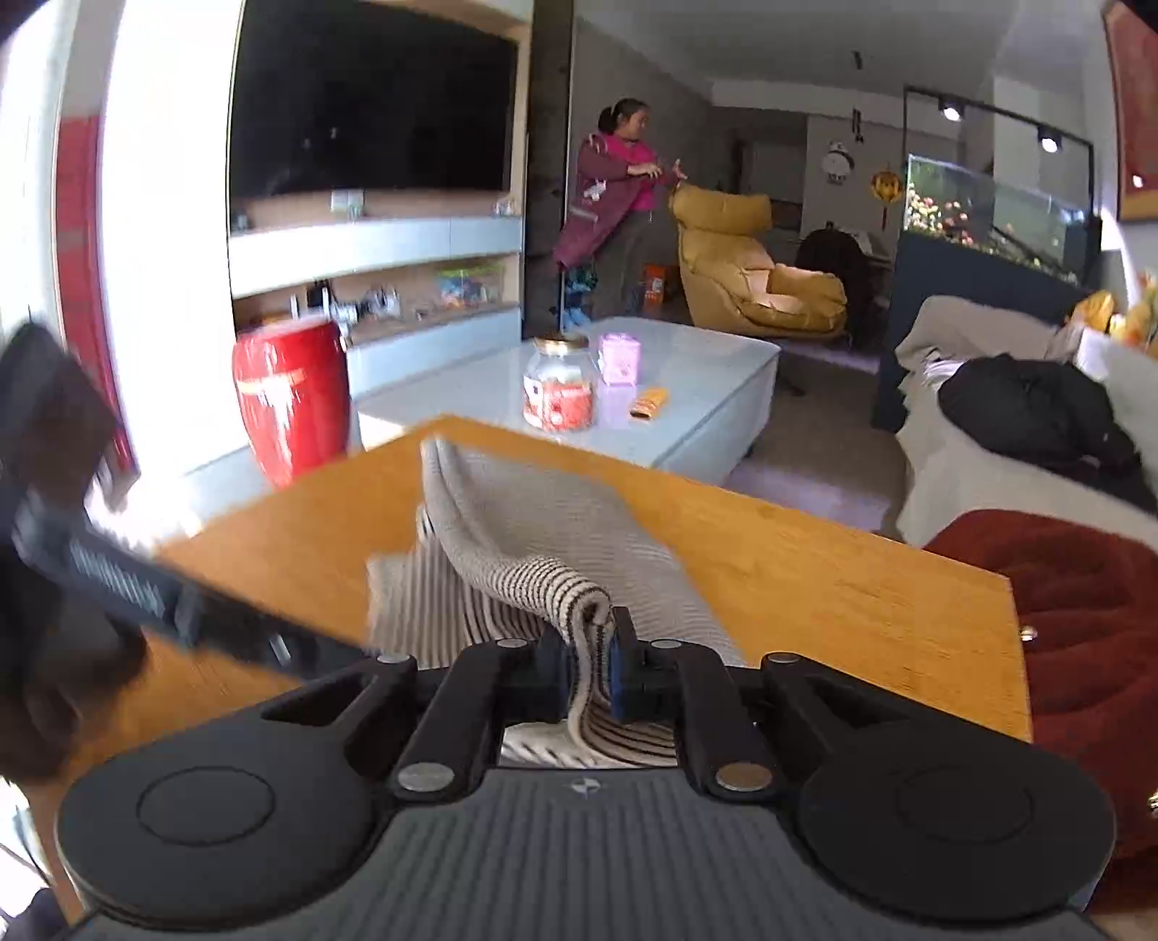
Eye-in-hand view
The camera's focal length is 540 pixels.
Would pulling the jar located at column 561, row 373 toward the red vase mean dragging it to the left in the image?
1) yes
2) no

1)

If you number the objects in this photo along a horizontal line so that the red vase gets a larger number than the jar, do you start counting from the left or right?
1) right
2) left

1)

